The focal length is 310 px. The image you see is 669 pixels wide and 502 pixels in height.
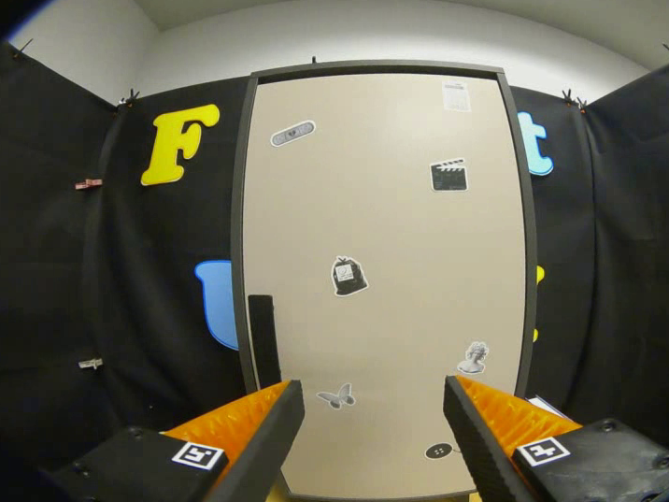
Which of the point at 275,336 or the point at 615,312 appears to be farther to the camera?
the point at 615,312

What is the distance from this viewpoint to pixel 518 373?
317mm

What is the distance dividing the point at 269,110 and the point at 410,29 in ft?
3.208

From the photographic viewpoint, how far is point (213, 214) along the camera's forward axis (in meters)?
0.807

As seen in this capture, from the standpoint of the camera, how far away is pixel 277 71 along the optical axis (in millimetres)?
371

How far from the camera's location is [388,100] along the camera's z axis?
350mm

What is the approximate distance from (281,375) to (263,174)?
0.953 feet

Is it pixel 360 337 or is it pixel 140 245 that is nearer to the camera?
pixel 360 337

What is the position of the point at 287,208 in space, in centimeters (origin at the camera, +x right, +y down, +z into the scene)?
(-5.7, -5.7, 36.2)

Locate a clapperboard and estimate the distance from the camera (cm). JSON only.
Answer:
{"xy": [448, 176], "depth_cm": 33.6}

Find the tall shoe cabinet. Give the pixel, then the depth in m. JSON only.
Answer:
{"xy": [381, 278], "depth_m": 0.345}

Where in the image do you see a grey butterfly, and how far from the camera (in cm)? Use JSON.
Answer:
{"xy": [337, 397], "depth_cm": 35.1}

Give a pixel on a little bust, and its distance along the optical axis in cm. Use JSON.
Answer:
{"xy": [475, 358], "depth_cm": 32.7}

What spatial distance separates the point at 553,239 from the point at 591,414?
746 mm

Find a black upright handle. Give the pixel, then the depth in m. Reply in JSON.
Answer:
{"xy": [263, 339], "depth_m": 0.357}

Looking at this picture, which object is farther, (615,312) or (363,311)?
(615,312)

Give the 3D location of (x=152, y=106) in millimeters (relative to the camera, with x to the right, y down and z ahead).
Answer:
(-665, -575, 823)

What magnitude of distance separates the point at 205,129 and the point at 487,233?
2.828 feet

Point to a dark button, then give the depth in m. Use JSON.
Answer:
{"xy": [437, 451], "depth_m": 0.338}

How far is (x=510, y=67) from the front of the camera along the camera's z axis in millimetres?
849

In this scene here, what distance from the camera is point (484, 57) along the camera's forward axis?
85.3cm

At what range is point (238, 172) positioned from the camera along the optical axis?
372 mm

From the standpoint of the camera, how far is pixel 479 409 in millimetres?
102
